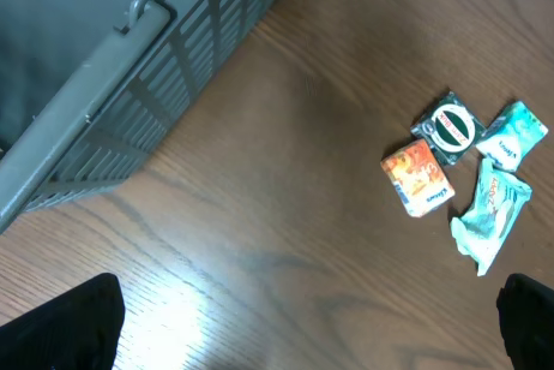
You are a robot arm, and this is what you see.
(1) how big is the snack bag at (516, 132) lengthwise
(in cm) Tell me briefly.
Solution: My estimate is 7.2 centimeters.
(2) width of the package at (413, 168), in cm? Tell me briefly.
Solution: 5.4 centimeters or so.
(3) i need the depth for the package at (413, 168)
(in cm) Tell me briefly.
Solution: 43.0 centimeters or so.
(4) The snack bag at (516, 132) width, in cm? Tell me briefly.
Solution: About 5.0 centimeters, judging by the image.
